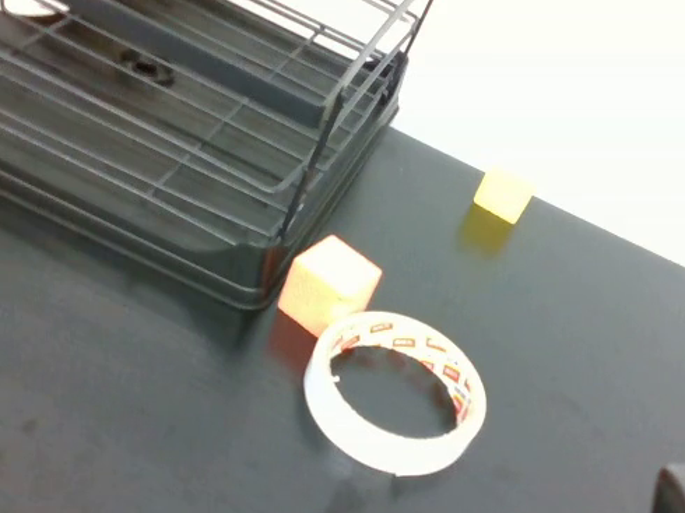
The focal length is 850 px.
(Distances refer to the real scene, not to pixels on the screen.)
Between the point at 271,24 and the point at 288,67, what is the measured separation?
54 millimetres

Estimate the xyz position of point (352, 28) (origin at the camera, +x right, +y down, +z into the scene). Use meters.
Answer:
(0.009, -0.178, 0.678)

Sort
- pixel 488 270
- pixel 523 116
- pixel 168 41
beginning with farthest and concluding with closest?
pixel 523 116, pixel 488 270, pixel 168 41

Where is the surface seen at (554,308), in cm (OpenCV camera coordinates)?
(13.8, 3.4, 54.8)

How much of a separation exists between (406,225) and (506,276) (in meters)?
0.075

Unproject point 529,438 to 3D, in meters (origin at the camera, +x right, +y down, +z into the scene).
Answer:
(0.101, 0.098, 0.450)

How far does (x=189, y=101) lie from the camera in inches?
22.32

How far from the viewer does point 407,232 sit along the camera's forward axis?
0.557 metres

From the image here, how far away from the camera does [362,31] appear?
2.219 feet

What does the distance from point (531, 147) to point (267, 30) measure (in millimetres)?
225

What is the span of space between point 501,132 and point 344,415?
339 mm

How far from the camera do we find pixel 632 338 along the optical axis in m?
0.548

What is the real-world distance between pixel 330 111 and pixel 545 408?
0.209 m

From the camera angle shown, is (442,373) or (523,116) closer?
(442,373)

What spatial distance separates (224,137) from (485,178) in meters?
0.186

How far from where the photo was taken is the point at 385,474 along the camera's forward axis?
0.400 metres

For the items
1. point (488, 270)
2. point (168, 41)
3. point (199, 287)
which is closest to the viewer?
point (168, 41)

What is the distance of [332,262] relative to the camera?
0.453 m

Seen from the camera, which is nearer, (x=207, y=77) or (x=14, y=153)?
(x=207, y=77)

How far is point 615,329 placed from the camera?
550 millimetres

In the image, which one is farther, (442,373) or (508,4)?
(508,4)

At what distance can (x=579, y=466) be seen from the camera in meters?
0.446

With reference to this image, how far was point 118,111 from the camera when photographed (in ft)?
1.761
